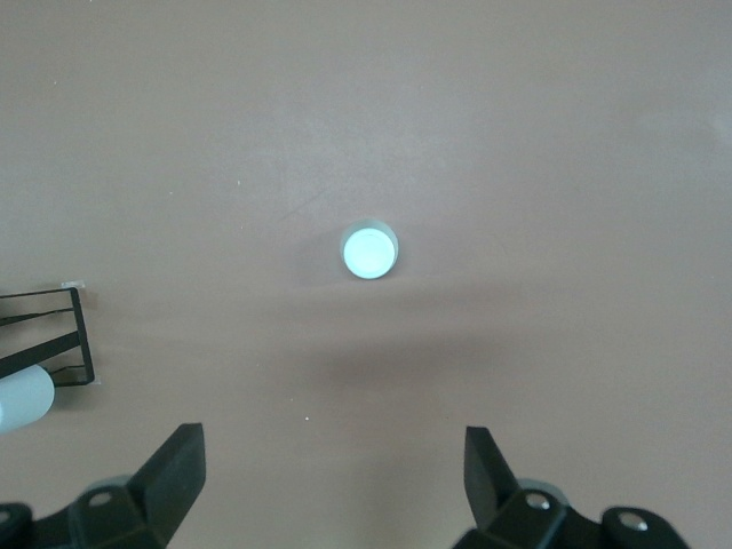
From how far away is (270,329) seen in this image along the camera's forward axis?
584 mm

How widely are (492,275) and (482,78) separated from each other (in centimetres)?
24.6

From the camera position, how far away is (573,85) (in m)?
0.545

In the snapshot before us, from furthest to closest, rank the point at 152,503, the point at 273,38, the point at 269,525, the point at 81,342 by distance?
the point at 269,525, the point at 81,342, the point at 273,38, the point at 152,503

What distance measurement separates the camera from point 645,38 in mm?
538

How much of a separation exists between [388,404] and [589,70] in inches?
19.56

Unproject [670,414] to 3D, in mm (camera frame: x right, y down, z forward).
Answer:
(412, 189, 599)

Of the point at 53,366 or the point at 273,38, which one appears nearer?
the point at 273,38

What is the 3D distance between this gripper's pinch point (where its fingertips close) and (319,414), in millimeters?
457

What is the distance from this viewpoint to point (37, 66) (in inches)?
21.36

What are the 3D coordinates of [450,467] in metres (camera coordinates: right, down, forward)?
(0.112, 0.264, 0.609)

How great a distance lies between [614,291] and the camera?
578mm

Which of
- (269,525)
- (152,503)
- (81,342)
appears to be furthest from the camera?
(269,525)

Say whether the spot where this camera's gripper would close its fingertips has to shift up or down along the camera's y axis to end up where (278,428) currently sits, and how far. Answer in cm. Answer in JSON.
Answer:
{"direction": "down", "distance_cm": 14.7}

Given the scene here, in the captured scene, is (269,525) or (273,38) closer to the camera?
(273,38)

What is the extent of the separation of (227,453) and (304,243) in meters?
0.310

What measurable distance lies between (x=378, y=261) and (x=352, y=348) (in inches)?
5.96

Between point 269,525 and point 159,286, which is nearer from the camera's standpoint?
point 159,286

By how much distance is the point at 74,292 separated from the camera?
1.886 feet

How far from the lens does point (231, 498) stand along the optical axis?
61.4cm

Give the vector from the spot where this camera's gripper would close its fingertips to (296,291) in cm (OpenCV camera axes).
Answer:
(-8.3, -4.0, 41.4)

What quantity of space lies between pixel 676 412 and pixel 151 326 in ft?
2.356

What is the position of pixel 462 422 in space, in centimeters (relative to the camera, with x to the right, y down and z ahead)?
(12.7, 19.9, 60.0)

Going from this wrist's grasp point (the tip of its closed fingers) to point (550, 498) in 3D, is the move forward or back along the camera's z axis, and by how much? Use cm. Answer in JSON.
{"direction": "back", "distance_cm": 6.0}

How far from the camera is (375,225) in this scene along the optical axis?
0.568 meters

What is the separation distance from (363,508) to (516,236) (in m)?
0.428

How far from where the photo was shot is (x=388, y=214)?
0.566 m
